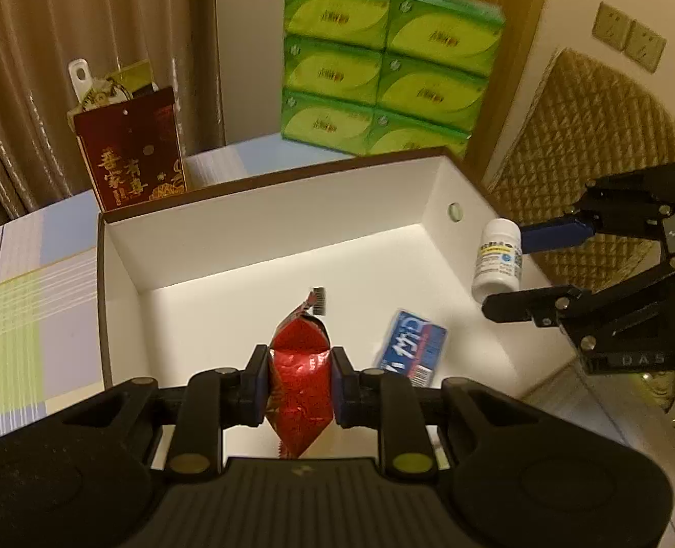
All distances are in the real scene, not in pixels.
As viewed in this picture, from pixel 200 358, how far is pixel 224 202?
0.469ft

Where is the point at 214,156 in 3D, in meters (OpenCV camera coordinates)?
(-0.173, -0.168, 0.505)

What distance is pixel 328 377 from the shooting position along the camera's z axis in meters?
0.131

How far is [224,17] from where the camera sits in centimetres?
94.0

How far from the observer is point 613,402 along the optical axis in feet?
1.114

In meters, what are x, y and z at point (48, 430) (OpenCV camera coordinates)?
(-0.058, 0.033, 0.057)

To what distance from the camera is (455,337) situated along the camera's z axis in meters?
0.373

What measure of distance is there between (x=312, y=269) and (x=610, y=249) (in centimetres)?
69.8

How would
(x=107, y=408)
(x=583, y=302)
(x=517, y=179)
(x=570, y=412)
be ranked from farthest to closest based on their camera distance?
(x=517, y=179) → (x=570, y=412) → (x=583, y=302) → (x=107, y=408)

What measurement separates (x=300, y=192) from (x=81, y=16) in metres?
1.113

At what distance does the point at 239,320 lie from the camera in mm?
356

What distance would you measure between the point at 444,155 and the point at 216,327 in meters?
0.288

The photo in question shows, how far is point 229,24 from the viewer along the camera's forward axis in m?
0.934

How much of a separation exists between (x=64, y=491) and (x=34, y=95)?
1.336 meters

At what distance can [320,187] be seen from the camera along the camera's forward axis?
0.347 m

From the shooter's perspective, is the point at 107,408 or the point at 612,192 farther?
the point at 612,192

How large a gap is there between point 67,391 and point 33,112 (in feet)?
3.666

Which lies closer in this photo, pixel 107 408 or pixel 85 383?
pixel 107 408

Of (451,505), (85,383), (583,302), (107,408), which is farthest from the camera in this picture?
(85,383)

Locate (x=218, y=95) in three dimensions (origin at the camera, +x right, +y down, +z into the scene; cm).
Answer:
(-42.7, -65.4, 124.2)

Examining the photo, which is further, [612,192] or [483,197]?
[483,197]

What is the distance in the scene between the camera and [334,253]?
0.420 m

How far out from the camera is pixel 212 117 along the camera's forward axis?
1310 millimetres
